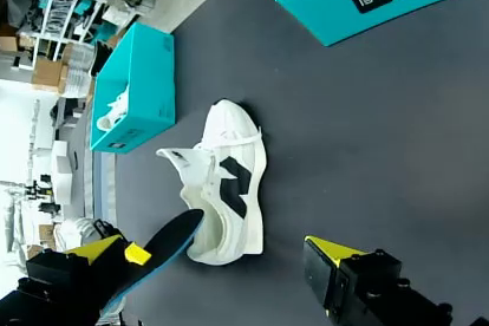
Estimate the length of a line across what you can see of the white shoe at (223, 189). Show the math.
Physical size ≈ 22.7 cm
Opposite edges: (204, 129), (243, 253)
Size in pixels = √((243 - 204)² + (253 - 129)²) = 130 px
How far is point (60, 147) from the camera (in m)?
2.222
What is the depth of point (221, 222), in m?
0.387
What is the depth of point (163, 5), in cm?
263.6
